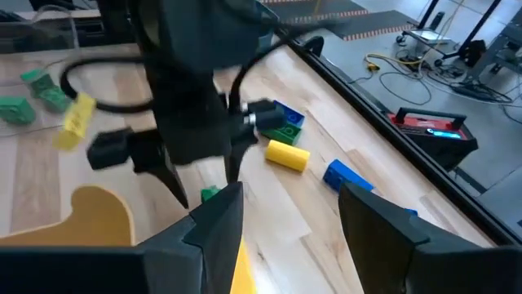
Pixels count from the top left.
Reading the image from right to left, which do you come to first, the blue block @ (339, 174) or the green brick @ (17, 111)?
The blue block.
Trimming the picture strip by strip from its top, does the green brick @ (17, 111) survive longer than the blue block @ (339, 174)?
No.
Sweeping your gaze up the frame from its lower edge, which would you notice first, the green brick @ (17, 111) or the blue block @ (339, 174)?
The blue block.
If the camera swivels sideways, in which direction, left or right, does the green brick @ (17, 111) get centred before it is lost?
Left.
